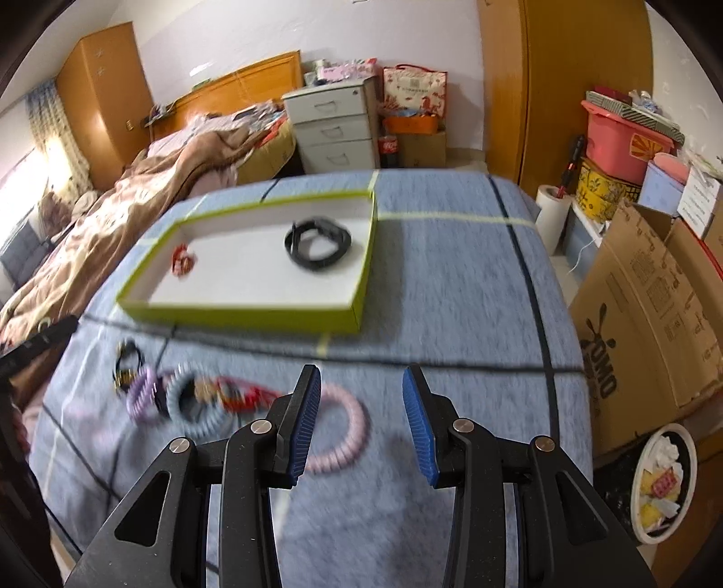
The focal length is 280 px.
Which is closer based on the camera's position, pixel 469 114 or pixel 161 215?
pixel 161 215

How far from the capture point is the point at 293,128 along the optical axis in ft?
3.76

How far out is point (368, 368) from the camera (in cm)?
17.5

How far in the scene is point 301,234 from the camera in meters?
0.27

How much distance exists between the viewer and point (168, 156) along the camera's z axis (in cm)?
123.2

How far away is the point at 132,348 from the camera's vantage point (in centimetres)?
21.2

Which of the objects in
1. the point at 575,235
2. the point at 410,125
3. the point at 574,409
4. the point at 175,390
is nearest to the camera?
the point at 574,409

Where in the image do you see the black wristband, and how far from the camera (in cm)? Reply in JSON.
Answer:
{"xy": [319, 246], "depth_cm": 26.4}

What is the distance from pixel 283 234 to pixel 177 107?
2.25 meters

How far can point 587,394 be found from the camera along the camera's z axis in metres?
0.13

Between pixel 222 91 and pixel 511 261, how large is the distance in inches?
81.22

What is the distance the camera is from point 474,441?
0.224 ft

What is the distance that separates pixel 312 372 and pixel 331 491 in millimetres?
79

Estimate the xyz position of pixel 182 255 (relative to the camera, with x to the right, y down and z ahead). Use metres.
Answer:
(-0.214, -0.058, 0.284)

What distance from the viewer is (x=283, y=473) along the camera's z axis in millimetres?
62

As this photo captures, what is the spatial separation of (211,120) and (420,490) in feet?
6.62

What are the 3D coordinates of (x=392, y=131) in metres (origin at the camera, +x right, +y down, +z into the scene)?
(0.178, -0.931, 1.293)
